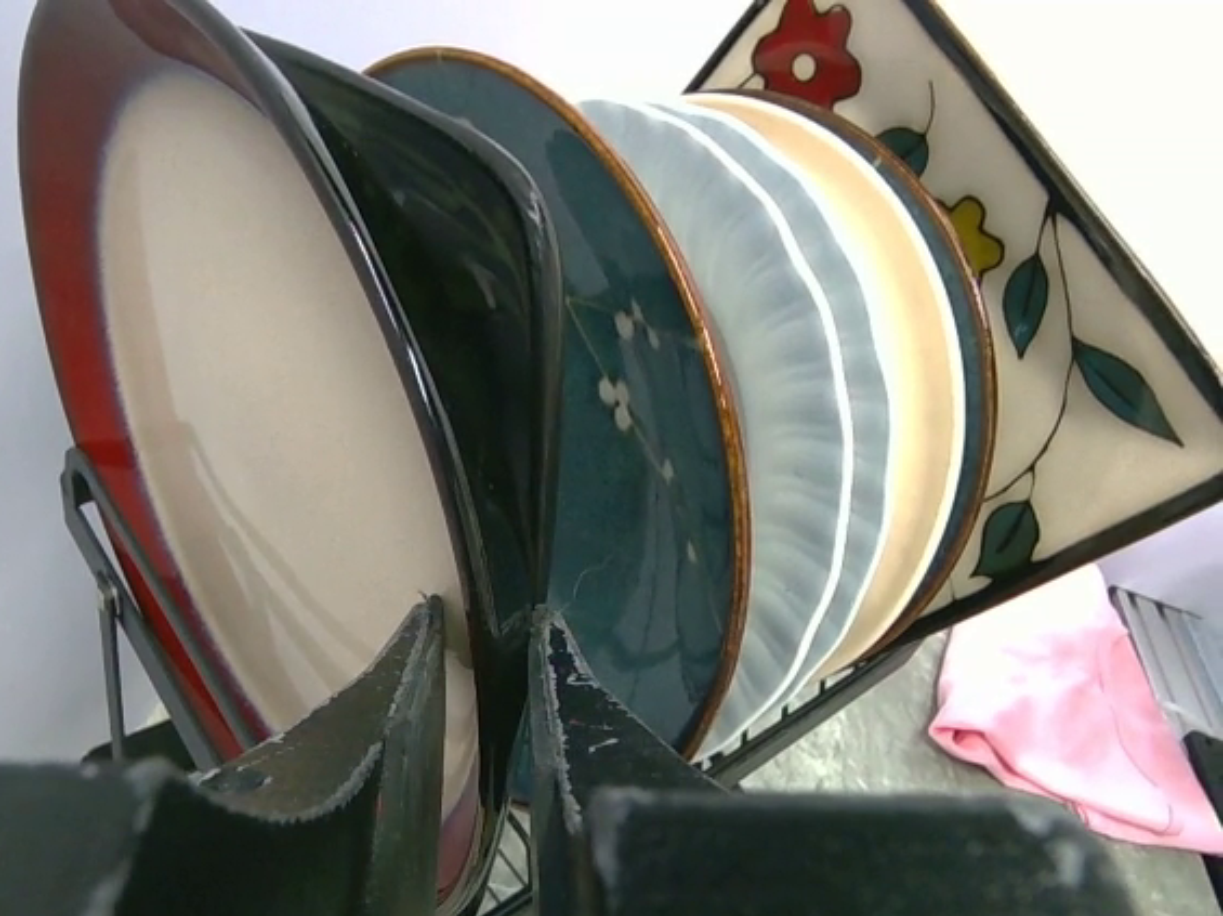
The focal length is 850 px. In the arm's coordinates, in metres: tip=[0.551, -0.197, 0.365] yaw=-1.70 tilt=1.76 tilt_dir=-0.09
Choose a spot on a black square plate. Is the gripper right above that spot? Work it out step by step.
Black square plate: at (466, 239)
Where the gripper would land: (493, 625)
Error right in the picture ~ -0.015 m
Error up in the picture ~ 0.013 m
Picture right, in the arm's axes = (cos(yaw), sin(yaw)) = (cos(-1.70), sin(-1.70)) = (-0.129, -0.992)
Picture up, in the arm's axes = (-sin(yaw), cos(yaw)) = (0.992, -0.129)
Move = error right * picture right + error up * picture up = -0.015 * (-0.129, -0.992) + 0.013 * (0.992, -0.129) = (0.015, 0.013) m
Target = tip + move = (0.551, -0.197) + (0.015, 0.013) = (0.566, -0.184) m
Length of the move = sqrt(0.015**2 + 0.013**2) = 0.01985 m
Lined up (within 0.02 m)? 0.01985 < 0.02, so yes
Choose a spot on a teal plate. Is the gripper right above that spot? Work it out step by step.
Teal plate: at (628, 410)
Where the gripper would land: (493, 625)
Error right in the picture ~ 0.026 m
Error up in the picture ~ 0.062 m
Picture right, in the arm's axes = (cos(yaw), sin(yaw)) = (cos(-1.70), sin(-1.70)) = (-0.129, -0.992)
Picture up, in the arm's axes = (-sin(yaw), cos(yaw)) = (0.992, -0.129)
Move = error right * picture right + error up * picture up = 0.026 * (-0.129, -0.992) + 0.062 * (0.992, -0.129) = (0.058, -0.034) m
Target = tip + move = (0.551, -0.197) + (0.058, -0.034) = (0.609, -0.231) m
Length of the move = sqrt(0.058**2 + (-0.034)**2) = 0.067 m
Lined up (within 0.02 m)? 0.067 >= 0.02, so no
